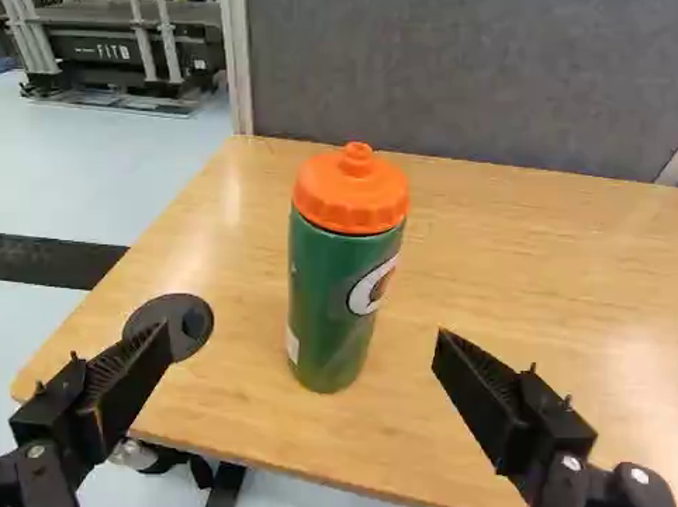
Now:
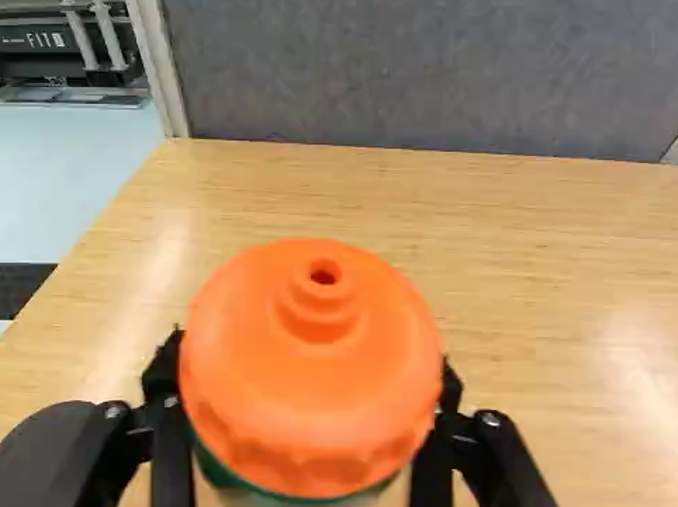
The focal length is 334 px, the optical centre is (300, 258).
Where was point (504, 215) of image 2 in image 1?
[508, 206]
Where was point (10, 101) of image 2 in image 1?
[74, 103]
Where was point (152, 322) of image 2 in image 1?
[232, 251]
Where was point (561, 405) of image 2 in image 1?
[534, 327]
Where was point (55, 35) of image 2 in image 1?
[122, 48]
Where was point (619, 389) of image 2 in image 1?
[582, 324]
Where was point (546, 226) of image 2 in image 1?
[542, 216]
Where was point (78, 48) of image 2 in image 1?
[141, 61]
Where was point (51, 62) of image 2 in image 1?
[115, 71]
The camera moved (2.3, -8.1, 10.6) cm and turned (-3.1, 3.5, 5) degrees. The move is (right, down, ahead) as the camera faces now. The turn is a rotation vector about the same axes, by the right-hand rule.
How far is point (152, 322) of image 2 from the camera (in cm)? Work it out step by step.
Same point in image 1: (232, 251)
Lens distortion: small
Without the rotation = (232, 251) rotated by (3.1, -3.5, -5) degrees = (209, 240)
Parallax in y = 240 − 322 = -82 px
Pixels from centre = 240 − 258 = -18 px
Depth = (focal length × move down − pixels from centre × move ahead) / parallax = (334 × (-8.1) − (-18) × 10.6) / (-82) = (-2705.4 − (-190.8)) / (-82) = -2514.6 / (-82) = 30.7 cm
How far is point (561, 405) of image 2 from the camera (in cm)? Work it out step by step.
Same point in image 1: (534, 327)
Lens distortion: small
Without the rotation = (534, 327) rotated by (3.1, -3.5, -5) degrees = (507, 287)
Parallax in y = 287 − 405 = -118 px
Pixels from centre = 287 − 258 = 29 px
Depth = (focal length × move down − pixels from centre × move ahead) / parallax = (334 × (-8.1) − 29 × 10.6) / (-118) = (-2705.4 − 307.4) / (-118) = -3012.8 / (-118) = 25.5 cm
